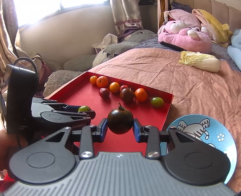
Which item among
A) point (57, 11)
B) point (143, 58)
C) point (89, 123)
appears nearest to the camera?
point (89, 123)

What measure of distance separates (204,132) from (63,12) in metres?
1.485

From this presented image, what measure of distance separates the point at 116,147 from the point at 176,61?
472 mm

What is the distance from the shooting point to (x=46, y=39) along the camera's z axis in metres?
0.888

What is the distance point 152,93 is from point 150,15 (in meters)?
1.837

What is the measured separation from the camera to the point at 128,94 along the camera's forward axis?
30.7 centimetres

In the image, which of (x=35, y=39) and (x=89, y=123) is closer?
(x=89, y=123)

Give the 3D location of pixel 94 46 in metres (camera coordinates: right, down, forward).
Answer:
(-0.341, -0.631, 1.348)

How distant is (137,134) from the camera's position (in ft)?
0.318

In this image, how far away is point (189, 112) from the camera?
0.270 metres

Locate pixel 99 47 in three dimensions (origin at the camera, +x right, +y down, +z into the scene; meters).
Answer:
(-0.253, -0.582, 1.305)

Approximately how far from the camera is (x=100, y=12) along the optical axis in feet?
4.053

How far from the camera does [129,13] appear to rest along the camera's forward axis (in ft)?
4.192

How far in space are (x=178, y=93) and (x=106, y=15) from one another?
1.543 m

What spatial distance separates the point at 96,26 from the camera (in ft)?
4.219

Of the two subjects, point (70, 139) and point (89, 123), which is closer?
point (70, 139)

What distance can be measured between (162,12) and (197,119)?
1395mm

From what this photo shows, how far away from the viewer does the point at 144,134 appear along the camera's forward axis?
9.4cm

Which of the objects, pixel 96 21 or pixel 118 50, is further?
pixel 96 21

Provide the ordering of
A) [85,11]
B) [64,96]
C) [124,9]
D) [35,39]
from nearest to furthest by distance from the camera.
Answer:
[64,96] → [35,39] → [85,11] → [124,9]

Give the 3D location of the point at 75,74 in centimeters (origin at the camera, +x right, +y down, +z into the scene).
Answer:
(-38.1, -17.0, 90.9)

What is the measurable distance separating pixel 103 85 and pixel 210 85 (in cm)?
39.5

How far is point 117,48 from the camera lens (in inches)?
36.95
